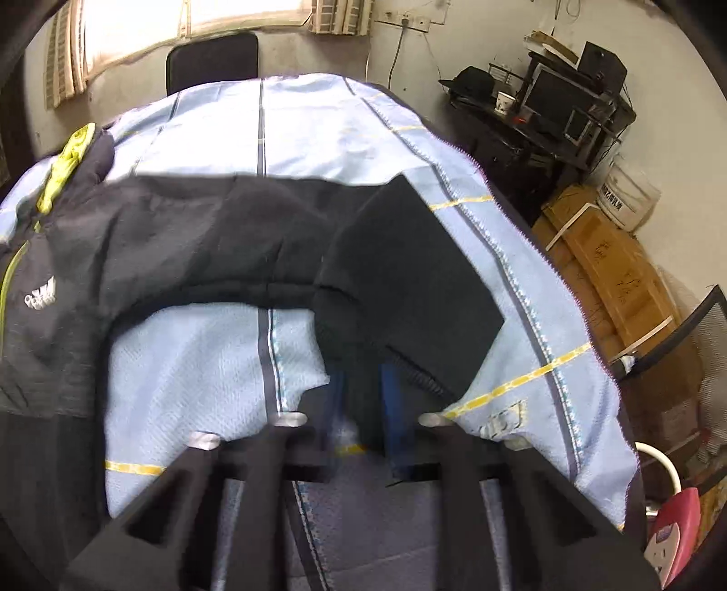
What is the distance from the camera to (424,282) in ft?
0.466

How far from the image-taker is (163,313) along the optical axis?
0.406 ft

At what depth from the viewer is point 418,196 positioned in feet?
0.535

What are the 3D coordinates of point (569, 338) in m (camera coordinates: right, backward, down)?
(0.140, -0.146, 0.027)

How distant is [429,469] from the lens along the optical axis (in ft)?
0.204

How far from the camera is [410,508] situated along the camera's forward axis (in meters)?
0.090

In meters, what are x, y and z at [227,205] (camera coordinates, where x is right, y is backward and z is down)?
(-0.090, -0.166, -0.062)

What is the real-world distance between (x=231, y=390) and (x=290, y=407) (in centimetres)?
2.8

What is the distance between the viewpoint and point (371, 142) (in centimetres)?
26.3

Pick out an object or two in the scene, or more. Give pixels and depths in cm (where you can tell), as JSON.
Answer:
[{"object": "white bucket", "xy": [629, 196]}, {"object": "cardboard box", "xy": [605, 273]}, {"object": "sheet", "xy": [191, 364], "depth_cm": 11.2}]

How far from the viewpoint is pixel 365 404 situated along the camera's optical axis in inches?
4.31

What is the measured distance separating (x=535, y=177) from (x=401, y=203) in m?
1.019

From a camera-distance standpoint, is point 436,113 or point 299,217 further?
point 436,113

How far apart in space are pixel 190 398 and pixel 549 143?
1.164 metres

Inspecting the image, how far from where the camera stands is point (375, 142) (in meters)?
0.265

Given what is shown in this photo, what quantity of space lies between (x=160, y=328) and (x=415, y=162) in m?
0.250

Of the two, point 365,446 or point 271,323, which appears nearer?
point 365,446

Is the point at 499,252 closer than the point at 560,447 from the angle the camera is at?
No
